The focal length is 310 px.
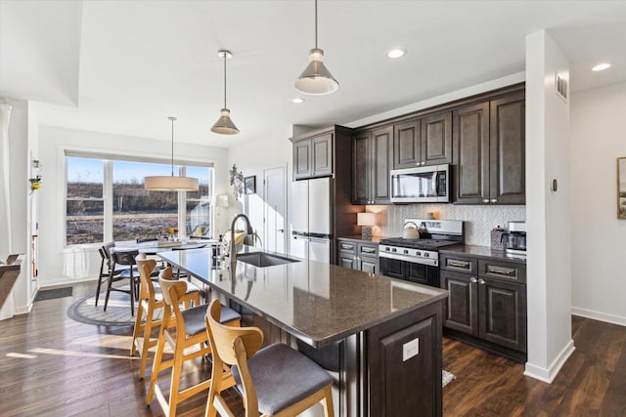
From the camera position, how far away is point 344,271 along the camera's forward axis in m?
2.14

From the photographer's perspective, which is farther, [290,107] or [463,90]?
[290,107]

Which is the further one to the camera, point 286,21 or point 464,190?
point 464,190

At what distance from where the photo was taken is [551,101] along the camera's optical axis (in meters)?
2.47

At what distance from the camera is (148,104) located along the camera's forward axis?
4074mm

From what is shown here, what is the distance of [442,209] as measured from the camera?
378 centimetres

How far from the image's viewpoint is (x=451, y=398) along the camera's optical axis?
2.14 meters

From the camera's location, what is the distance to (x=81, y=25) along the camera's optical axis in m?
2.30

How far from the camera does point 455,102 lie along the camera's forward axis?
3.24 m

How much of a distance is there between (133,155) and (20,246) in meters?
2.72

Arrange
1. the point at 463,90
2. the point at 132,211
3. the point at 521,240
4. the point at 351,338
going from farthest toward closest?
the point at 132,211
the point at 463,90
the point at 521,240
the point at 351,338

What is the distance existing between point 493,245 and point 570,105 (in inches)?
85.5

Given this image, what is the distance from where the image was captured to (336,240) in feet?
13.9

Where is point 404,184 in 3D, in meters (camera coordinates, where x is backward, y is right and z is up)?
(-3.74, 1.11, 0.30)

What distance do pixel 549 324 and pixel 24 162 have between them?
5.88m

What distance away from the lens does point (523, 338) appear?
99.8 inches

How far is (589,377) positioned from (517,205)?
1.48 m

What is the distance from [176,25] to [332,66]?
54.3 inches

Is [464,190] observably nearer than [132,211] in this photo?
Yes

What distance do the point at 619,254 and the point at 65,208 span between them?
8030mm

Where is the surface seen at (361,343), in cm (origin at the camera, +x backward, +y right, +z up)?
(-126, 20, -55)

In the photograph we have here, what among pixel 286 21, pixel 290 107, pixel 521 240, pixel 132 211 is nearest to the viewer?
pixel 286 21

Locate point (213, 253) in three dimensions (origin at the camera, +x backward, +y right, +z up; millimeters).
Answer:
(-2688, -867, -393)
